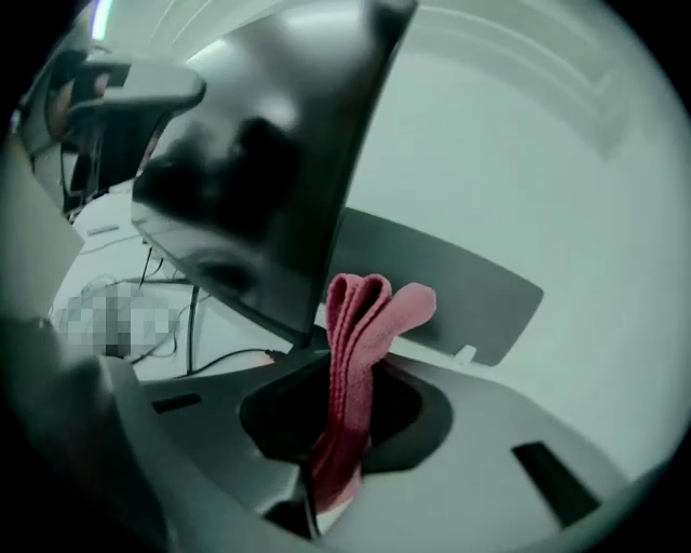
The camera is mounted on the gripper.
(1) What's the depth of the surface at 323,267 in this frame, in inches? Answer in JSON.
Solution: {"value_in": 5.4}
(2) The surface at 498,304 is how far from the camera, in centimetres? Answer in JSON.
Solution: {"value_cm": 30.4}
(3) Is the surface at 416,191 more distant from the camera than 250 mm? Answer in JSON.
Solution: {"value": true}
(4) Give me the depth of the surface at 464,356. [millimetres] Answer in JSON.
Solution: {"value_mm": 323}
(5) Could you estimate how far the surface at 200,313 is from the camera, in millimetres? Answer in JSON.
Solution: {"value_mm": 378}
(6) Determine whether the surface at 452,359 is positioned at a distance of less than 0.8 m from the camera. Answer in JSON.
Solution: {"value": true}
